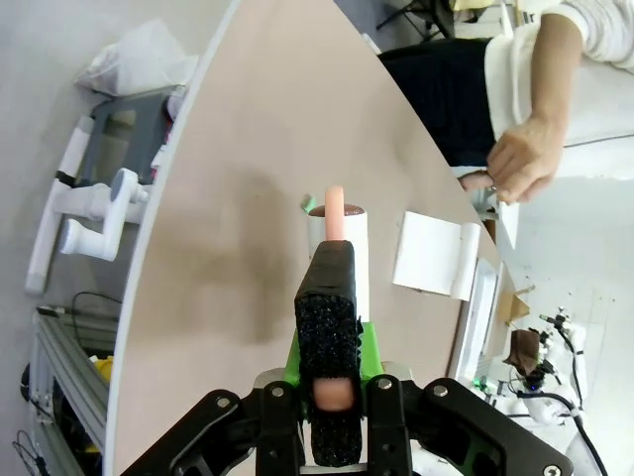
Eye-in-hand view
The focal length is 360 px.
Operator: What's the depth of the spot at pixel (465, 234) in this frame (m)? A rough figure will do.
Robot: 0.48 m
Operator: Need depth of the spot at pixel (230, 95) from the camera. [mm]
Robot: 231 mm
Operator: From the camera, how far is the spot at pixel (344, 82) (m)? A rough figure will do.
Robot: 0.34 m
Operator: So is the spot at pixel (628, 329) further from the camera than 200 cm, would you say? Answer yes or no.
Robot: Yes
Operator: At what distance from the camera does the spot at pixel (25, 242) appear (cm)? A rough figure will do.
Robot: 68 cm
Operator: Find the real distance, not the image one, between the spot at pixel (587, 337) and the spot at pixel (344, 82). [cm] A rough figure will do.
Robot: 404 cm
